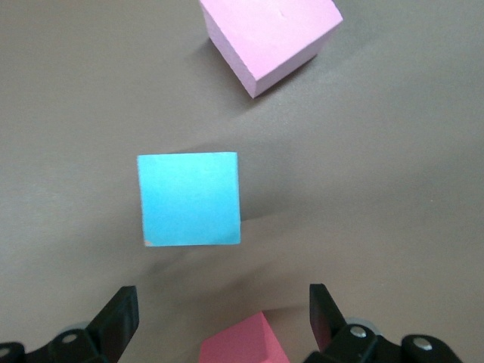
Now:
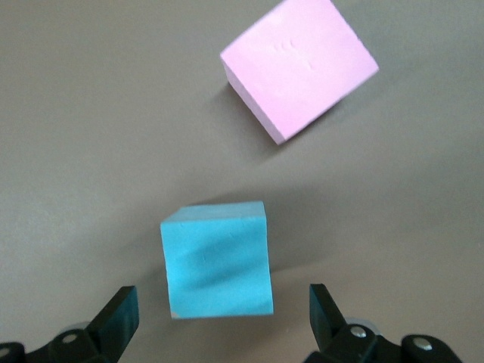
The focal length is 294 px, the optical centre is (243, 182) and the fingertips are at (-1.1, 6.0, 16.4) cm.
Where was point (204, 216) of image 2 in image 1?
[180, 154]
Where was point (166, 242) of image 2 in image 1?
[142, 172]
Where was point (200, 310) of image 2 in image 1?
[172, 239]
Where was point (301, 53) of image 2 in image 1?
[274, 1]
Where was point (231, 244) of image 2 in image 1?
[203, 176]
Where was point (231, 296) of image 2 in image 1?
[202, 228]
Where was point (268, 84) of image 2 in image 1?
[242, 28]
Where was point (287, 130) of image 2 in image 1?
[259, 72]
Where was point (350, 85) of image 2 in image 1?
[317, 33]
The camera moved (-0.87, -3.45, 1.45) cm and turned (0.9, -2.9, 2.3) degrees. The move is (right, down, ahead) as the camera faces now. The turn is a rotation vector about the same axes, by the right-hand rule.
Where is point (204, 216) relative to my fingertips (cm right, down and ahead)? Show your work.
In image 1: (180, 154)
Lens distortion: small
Without the rotation = (180, 154) rotated by (-0.9, 2.9, -2.3) degrees = (195, 161)
Disparity in y = 161 - 216 = -55 px
Pixels from centre = 161 - 182 = -21 px
Depth = (focal length · move down - pixels from centre · move ahead) / disparity = (294 · (-3.45) - (-21) · 1.45) / (-55) = (-1014.3 - (-30.45)) / (-55) = -983.85 / (-55) = 17.9 cm
Right of the camera = (x - centre x) · depth / focal length = (204 - 243) · 17.9 / 294 = -2.4 cm
Down from the camera = (y - centre y) · depth / focal length = (216 - 182) · 17.9 / 294 = 2.1 cm
Offset = (right, down, depth) - fingertips = (-2.4, 2.1, 17.9) - (-1.1, 6.0, 16.4) = (-1.3, -3.9, 1.5) cm
Between the fingers? no
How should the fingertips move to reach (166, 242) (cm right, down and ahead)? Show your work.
In image 1: (142, 172)
Lens distortion: small
Without the rotation = (142, 172) rotated by (-0.9, 2.9, -2.3) degrees = (158, 180)
Disparity in y = 180 - 242 = -62 px
Pixels from centre = 180 - 182 = -2 px
Depth = (focal length · move down - pixels from centre · move ahead) / disparity = (294 · (-3.45) - (-2) · 1.45) / (-62) = (-1014.3 - (-2.9)) / (-62) = -1011.4 / (-62) = 16.3 cm
Right of the camera = (x - centre x) · depth / focal length = (166 - 243) · 16.3 / 294 = -4.3 cm
Down from the camera = (y - centre y) · depth / focal length = (242 - 182) · 16.3 / 294 = 3.3 cm
Offset = (right, down, depth) - fingertips = (-4.3, 3.3, 16.3) - (-1.1, 6.0, 16.4) = (-3.2, -2.7, -0.1) cm
Between the fingers? no
